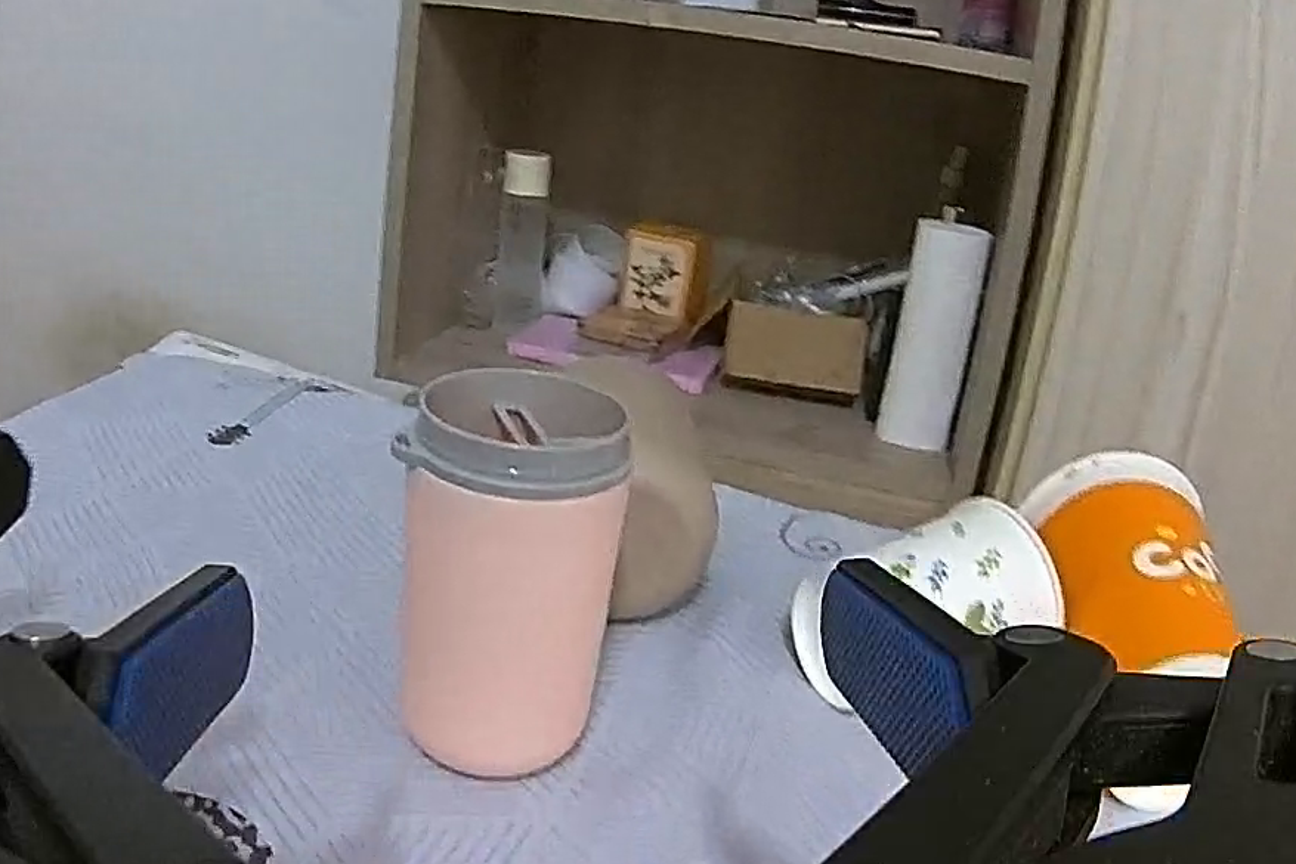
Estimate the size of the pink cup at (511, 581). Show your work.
True span ≈ 12.2 cm
Edges: (511, 369), (511, 776)
Span in the image = 776 − 369 = 407 px
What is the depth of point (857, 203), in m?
1.021
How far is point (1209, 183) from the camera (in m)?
0.609
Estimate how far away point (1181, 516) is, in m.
0.375
